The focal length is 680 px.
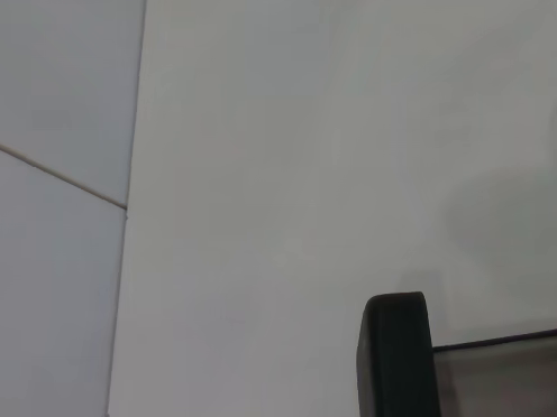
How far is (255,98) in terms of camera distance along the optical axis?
433mm

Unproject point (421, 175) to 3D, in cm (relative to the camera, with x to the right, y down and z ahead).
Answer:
(6.7, -1.6, 32.8)

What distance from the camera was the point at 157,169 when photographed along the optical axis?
47.4 cm

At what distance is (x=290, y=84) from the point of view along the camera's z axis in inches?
16.38

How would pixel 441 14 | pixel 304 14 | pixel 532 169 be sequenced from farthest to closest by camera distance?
pixel 304 14 → pixel 441 14 → pixel 532 169

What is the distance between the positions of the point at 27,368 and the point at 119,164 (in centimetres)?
16.2

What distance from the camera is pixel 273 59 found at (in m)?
0.436

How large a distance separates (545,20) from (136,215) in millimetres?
278

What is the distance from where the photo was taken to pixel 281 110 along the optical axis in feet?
1.352

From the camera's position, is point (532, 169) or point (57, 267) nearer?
point (532, 169)

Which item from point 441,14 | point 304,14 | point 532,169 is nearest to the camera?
point 532,169

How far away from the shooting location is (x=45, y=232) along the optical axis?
1.313ft

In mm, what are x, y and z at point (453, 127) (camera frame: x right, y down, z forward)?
(81, -38, 327)

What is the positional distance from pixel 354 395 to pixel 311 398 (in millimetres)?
23

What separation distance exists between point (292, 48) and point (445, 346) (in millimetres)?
222

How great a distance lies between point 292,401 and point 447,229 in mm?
109

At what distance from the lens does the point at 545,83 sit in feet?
1.003

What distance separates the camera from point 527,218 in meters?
0.286

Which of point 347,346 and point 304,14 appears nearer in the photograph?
point 347,346

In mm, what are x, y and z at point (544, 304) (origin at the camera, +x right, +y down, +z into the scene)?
(101, 37, 268)

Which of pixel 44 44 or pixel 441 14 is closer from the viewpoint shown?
pixel 441 14

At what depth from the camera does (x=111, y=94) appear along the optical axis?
487 mm

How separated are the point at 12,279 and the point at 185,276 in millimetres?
99
